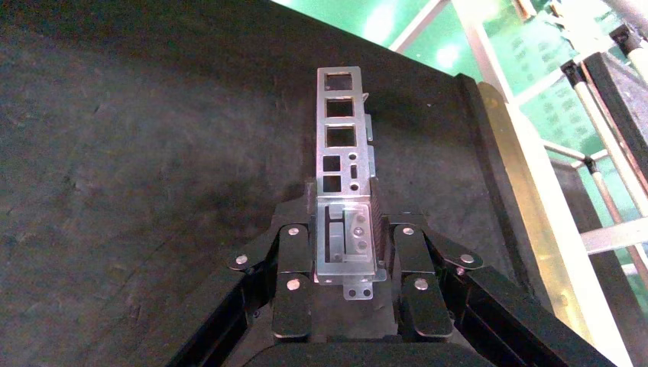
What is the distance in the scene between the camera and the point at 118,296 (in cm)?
12.4

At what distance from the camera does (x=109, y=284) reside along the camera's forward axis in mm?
124

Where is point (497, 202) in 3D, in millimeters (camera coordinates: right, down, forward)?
(149, 13, 287)

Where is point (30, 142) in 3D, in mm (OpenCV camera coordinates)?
(-113, -17, 127)

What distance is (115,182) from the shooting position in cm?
13.7

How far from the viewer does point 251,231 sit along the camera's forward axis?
6.36 inches

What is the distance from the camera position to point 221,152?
169 mm

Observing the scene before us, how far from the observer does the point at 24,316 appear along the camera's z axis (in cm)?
10.9

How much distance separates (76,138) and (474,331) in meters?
0.166

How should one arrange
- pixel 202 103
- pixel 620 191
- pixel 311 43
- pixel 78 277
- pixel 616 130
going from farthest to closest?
pixel 620 191 > pixel 616 130 > pixel 311 43 > pixel 202 103 > pixel 78 277

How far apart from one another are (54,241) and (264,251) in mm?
78

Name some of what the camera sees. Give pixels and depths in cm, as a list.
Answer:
- black container (137,153): 14.7 cm

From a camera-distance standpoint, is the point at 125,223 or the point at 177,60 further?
the point at 177,60

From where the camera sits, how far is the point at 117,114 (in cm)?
14.8

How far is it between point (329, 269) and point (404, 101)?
0.580 ft

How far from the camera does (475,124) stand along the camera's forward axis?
1.052 ft

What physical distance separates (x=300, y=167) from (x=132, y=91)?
0.301 ft

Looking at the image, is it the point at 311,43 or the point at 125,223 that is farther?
the point at 311,43
